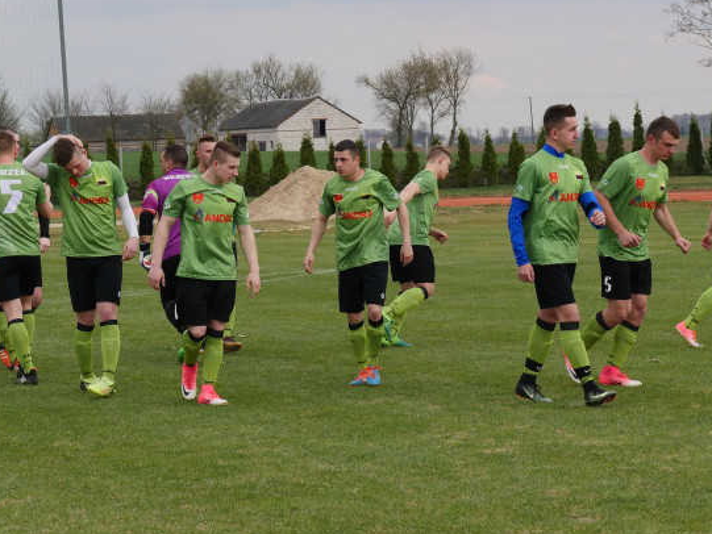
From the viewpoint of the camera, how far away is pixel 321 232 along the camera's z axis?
431 inches

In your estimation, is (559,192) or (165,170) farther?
(165,170)

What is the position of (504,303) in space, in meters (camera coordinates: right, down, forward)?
(1.82, 0.44, 15.85)

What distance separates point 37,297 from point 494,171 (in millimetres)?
52391

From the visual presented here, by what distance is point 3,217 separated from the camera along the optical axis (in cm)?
1060

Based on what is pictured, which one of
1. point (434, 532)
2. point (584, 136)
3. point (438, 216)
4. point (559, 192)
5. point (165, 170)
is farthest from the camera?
point (584, 136)

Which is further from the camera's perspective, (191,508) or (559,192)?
(559,192)

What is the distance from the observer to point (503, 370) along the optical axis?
10802mm

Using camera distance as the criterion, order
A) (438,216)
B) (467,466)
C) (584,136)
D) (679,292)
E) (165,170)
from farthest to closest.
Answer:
1. (584,136)
2. (438,216)
3. (679,292)
4. (165,170)
5. (467,466)

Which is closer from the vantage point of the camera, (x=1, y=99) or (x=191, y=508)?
(x=191, y=508)

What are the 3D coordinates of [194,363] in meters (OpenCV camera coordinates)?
(-1.23, 0.73, 9.76)

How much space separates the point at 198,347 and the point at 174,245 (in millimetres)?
2106

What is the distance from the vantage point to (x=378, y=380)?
33.6ft

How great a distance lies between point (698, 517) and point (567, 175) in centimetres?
366

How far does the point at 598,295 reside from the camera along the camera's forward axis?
51.5ft

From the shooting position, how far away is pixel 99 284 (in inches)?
401

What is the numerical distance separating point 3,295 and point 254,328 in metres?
3.81

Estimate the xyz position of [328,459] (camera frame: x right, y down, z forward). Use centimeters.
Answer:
(-16, 113, 759)

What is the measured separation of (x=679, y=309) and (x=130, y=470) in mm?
8715

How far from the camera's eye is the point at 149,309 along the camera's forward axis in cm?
1603

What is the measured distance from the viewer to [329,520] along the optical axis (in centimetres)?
627

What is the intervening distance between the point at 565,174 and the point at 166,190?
12.9ft

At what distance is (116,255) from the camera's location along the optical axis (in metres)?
10.2
